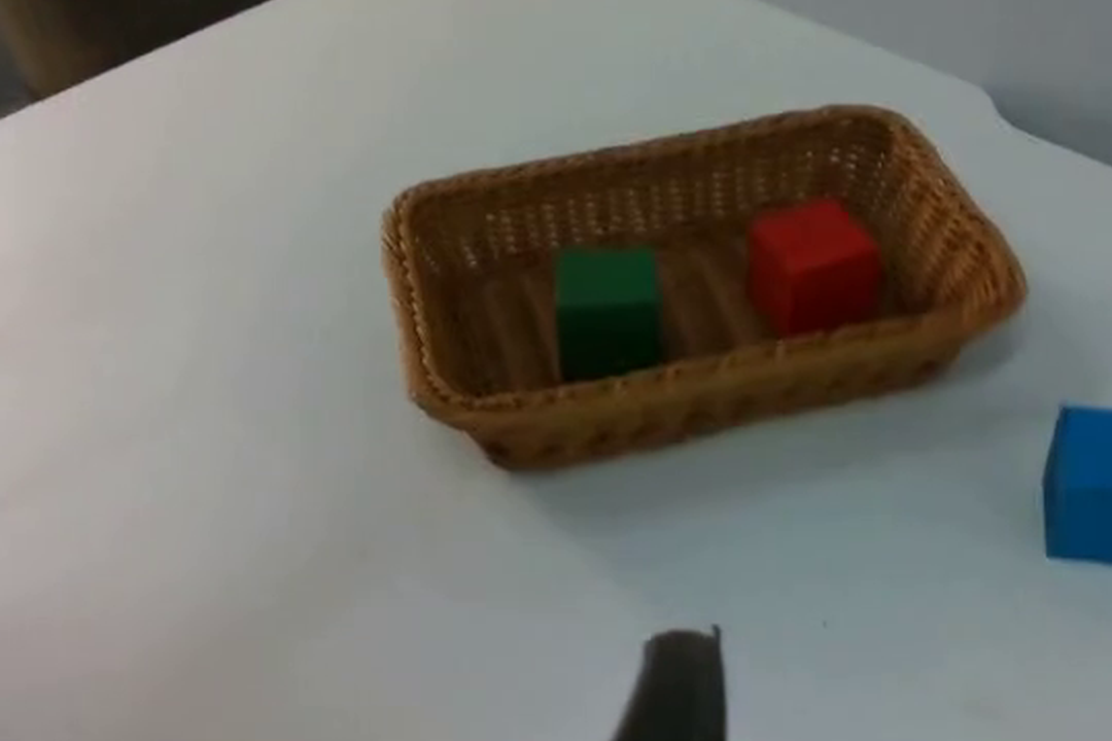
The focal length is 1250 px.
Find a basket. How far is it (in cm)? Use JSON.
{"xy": [474, 239], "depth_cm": 68.0}
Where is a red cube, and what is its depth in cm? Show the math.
Position in the image: (812, 280)
Endpoints: (749, 283), (877, 251)
Apparent size = sqrt((877 - 749)**2 + (283 - 251)**2) = 132 px
Physical size ~ 7.1 cm
Depth = focal length * physical size / apparent size = 1250 * 7.1 / 132 = 67.2 cm
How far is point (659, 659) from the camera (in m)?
0.110
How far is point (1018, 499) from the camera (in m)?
0.574
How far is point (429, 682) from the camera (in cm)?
51.9
